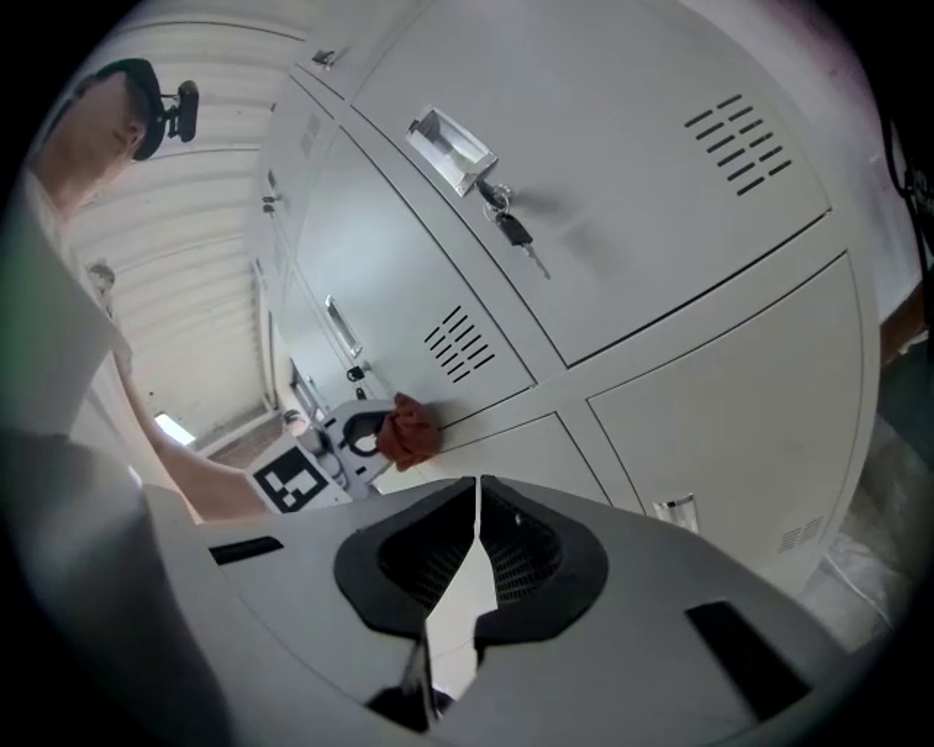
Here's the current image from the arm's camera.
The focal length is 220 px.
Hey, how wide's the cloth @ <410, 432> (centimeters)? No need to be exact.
7 cm
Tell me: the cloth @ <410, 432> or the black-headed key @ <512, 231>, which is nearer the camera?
The black-headed key
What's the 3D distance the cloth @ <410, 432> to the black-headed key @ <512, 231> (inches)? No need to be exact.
9 in
